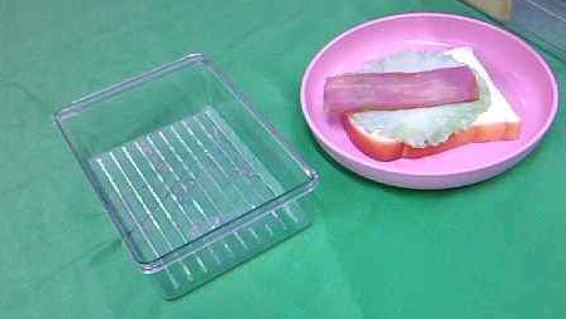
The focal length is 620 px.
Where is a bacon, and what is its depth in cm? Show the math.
Pixel: (350, 92)
Opposite edges: (324, 95), (478, 84)
Apparent size = sqrt((478 - 324)^2 + (95 - 84)^2) = 154 px
Physical size ≈ 12.6 cm
Depth = focal length * physical size / apparent size = 620 * 12.6 / 154 = 50.7 cm
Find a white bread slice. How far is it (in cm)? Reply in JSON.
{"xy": [498, 122], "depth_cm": 49.6}
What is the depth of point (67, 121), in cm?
49.4
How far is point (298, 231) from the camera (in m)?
0.459
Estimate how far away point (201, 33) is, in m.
0.639
